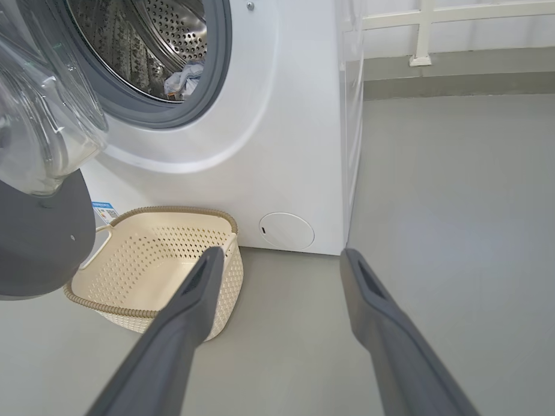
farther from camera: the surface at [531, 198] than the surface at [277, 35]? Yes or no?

Yes

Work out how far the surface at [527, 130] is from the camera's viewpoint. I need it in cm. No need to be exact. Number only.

80

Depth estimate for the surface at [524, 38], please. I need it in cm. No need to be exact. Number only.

101

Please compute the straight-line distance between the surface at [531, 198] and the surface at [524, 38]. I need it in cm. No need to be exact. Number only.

79

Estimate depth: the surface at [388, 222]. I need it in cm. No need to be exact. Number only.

63

